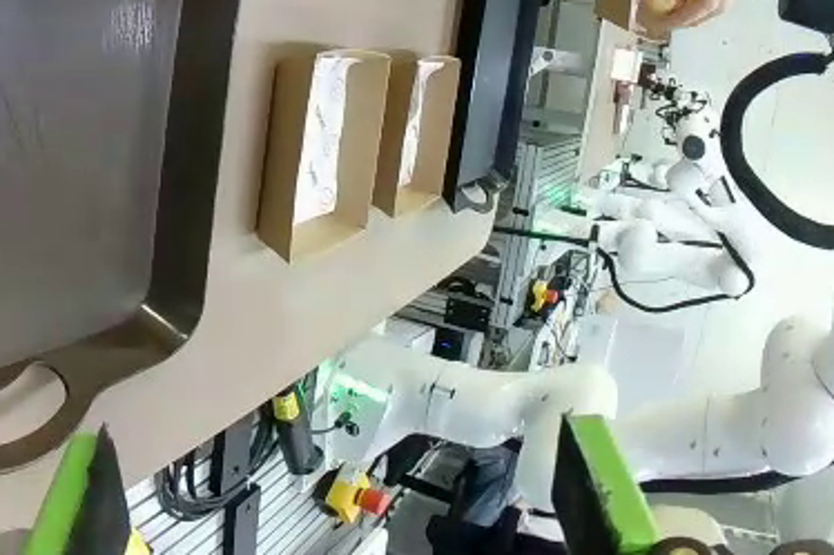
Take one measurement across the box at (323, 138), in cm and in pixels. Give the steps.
True size: about 15.1 cm
Edge pixels: (308, 255), (335, 50)
Size in the image = sqrt((335 - 308)^2 + (255 - 50)^2) = 207 px
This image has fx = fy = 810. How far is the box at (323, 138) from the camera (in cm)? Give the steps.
Depth = focal length * true size / size in the image = 810 * 15.1 / 207 = 59.1 cm
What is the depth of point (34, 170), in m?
0.344
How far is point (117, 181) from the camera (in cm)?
39.8
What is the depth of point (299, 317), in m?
0.641
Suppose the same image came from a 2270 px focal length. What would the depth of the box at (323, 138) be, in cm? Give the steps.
Depth = focal length * true size / size in the image = 2270 * 15.1 / 207 = 165.6 cm
